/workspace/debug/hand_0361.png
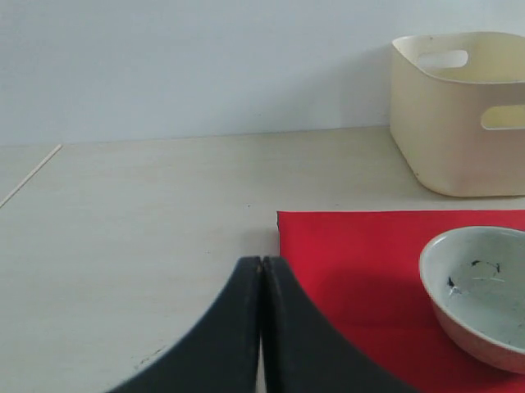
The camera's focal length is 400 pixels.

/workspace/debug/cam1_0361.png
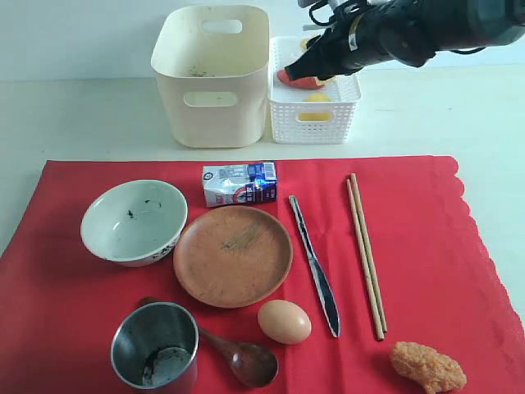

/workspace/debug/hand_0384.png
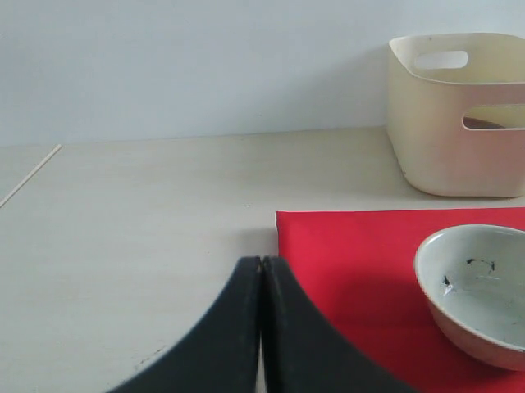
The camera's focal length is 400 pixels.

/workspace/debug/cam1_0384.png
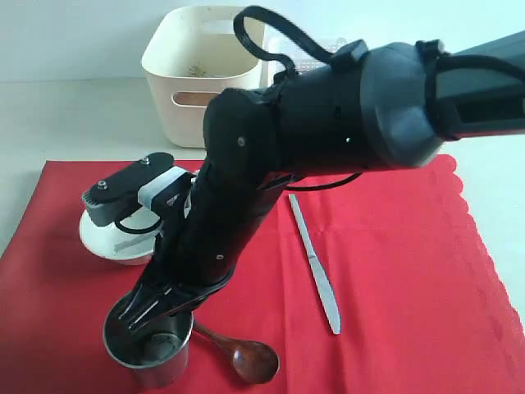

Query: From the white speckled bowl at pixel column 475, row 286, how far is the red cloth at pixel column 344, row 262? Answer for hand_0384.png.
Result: 10.8cm
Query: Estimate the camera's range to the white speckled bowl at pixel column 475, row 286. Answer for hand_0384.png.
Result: 34.0cm
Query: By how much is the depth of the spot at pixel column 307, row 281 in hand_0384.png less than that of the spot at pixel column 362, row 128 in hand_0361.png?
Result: 32.9cm
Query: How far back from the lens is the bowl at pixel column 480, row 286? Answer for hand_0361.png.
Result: 34.1cm
